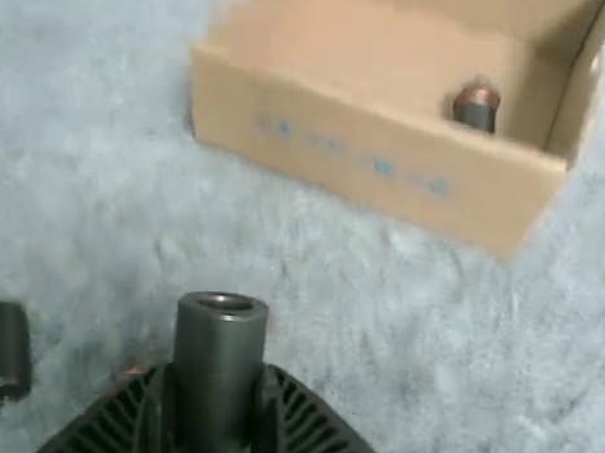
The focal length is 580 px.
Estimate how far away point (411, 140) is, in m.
0.213
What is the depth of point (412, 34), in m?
0.317
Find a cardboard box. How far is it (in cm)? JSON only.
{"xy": [329, 71], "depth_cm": 30.1}
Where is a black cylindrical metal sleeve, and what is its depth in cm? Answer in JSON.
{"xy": [216, 372], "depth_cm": 11.6}
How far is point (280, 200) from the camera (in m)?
0.255
